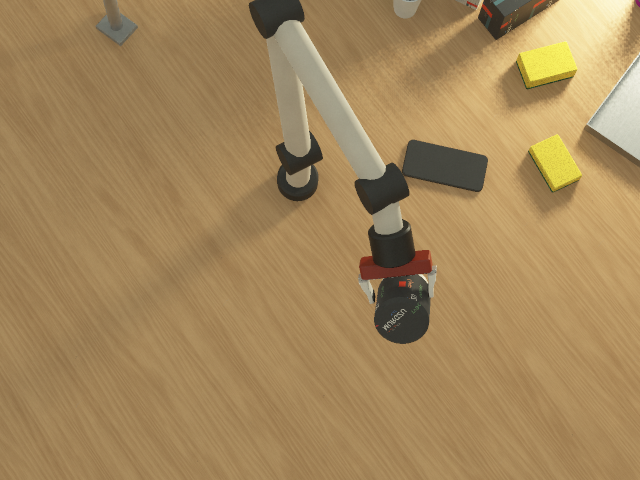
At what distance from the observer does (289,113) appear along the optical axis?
2078 mm

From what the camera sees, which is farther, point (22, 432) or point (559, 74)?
point (559, 74)

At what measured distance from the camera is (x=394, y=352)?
2279mm

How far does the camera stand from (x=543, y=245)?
7.722 feet

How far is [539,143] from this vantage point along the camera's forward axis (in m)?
2.392

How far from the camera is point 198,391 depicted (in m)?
2.243

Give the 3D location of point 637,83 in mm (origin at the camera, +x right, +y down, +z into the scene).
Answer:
(641, -316, 2463)

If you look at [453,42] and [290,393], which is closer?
[290,393]

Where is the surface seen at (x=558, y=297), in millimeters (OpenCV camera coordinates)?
(454, 109, 2323)

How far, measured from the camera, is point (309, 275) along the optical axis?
231.8 cm

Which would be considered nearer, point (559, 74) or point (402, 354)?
point (402, 354)

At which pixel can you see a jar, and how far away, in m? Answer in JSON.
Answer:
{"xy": [402, 308], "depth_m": 1.961}

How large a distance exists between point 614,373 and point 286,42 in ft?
3.001

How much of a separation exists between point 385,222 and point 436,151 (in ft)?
1.663

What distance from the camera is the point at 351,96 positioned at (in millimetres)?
2435

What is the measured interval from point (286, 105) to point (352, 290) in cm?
42.6

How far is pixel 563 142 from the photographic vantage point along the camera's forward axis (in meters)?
2.421

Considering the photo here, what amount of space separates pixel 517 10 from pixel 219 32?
23.48 inches
